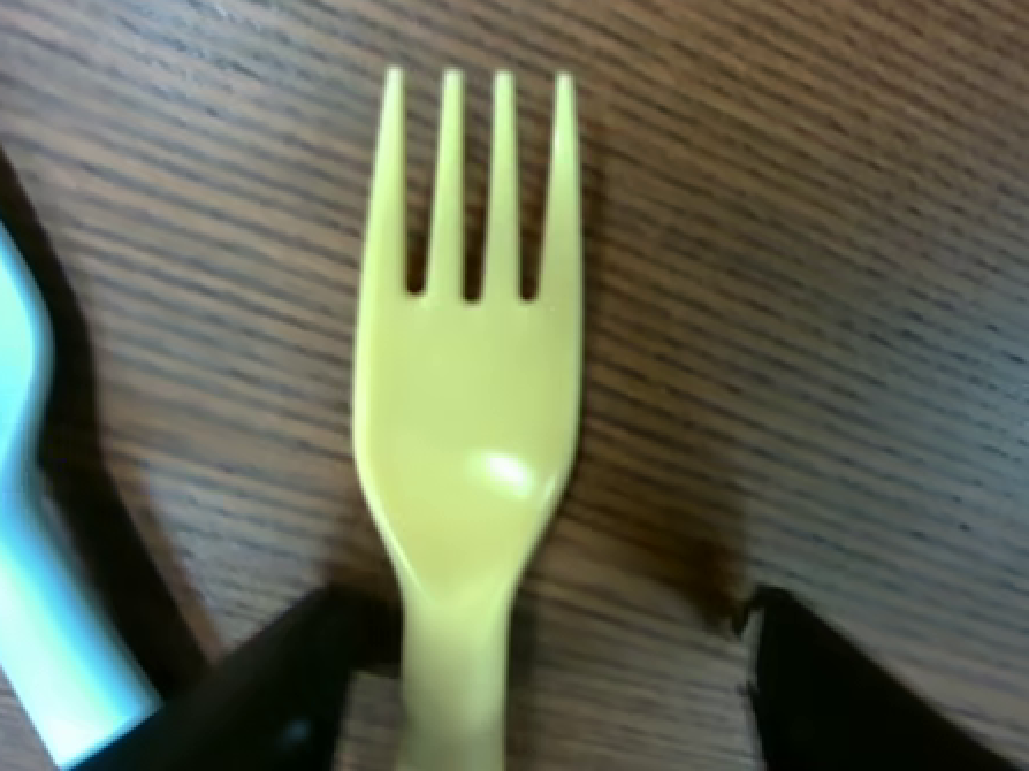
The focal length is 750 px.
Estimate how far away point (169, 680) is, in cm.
9.9
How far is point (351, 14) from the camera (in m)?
0.079
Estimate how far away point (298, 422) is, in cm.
9.1
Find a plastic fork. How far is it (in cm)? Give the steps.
Pixel: (466, 364)
Endpoints: (352, 417), (575, 427)
Apparent size = √((575 − 352)² + (427 − 417)²) = 223 px
Real size ≈ 2.6 cm
Depth = focal length × real size / apparent size = 750 × 2.6 / 223 = 8.7 cm
